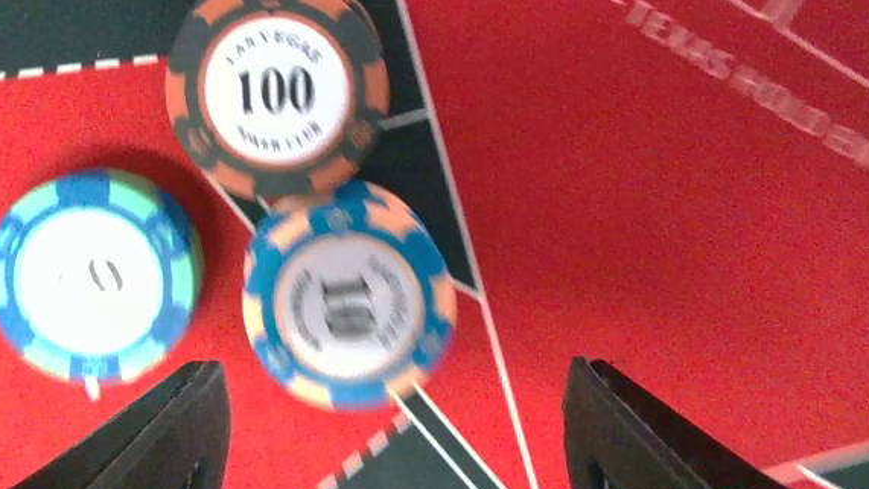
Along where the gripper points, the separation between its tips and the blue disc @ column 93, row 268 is 2.2 centimetres.
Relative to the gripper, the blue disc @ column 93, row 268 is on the left.
